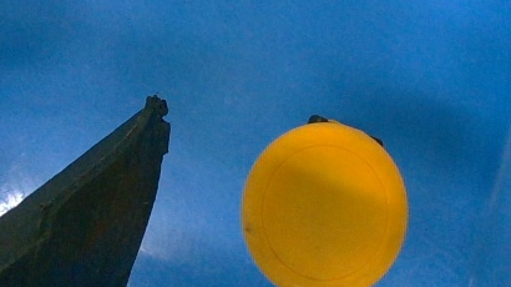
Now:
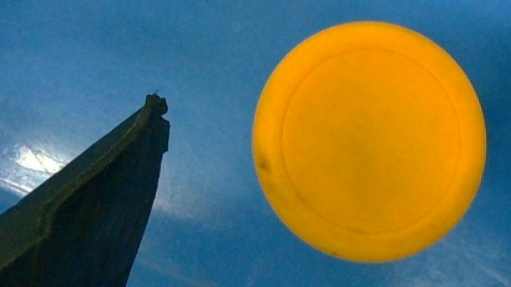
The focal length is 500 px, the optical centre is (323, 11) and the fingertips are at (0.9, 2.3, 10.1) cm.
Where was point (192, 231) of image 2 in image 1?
[185, 277]
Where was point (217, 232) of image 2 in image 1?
[205, 278]
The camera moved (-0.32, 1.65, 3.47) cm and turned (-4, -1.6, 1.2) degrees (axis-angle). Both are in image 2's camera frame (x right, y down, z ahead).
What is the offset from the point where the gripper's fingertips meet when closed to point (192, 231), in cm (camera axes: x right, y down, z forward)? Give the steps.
Same point in image 1: (185, 277)
Lens distortion: small
Without the rotation = (185, 277) rotated by (4, 1.6, -1.2) degrees = (209, 235)
Shift in x = 209 - 192 = 17 px
Pixels from centre = 209 - 323 = -114 px
Depth = (focal length · move right - pixels from centre · move ahead) / shift = (500 · (-0.32) - (-114) · 3.47) / 17 = (-160 - (-395.58)) / 17 = 235.58 / 17 = 13.9 cm
Right of the camera = (x - centre x) · depth / focal length = (192 - 323) · 13.9 / 500 = -3.6 cm
Down from the camera = (y - centre y) · depth / focal length = (231 - 11) · 13.9 / 500 = 6.1 cm
From the fingertips = (right, down, depth) - fingertips = (-3.6, 6.1, 13.9) - (0.9, 2.3, 10.1) = (-4.5, 3.8, 3.8) cm
Is that point where the fingertips would close? no
